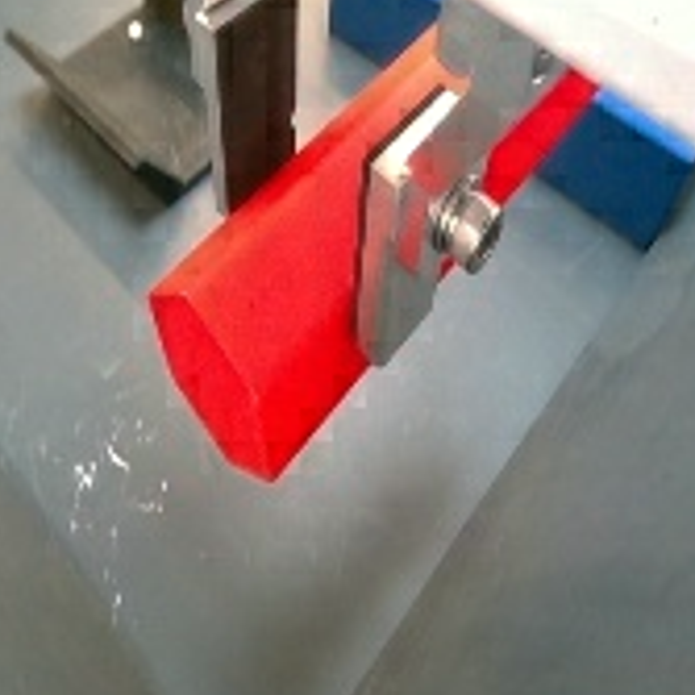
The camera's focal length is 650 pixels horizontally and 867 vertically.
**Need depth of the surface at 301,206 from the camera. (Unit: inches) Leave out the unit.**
5.2

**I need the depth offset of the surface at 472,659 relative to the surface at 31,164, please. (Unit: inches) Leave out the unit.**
-5.6

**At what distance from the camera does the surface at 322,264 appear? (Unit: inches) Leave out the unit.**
5.1

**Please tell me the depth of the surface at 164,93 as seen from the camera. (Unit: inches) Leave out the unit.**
15.4

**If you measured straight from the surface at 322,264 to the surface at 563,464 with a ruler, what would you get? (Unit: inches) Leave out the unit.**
7.0

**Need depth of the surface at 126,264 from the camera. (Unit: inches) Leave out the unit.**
13.3

